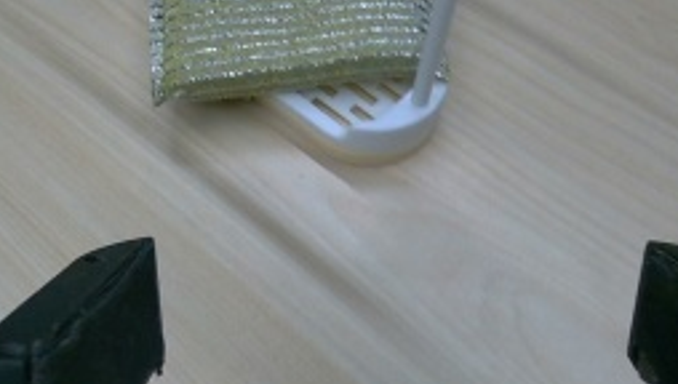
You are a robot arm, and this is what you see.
Prompt: The gold sponge at <294, 1> is how far from the camera?
Response: 25.5 centimeters

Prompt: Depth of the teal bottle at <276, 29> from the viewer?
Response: no teal bottle visible

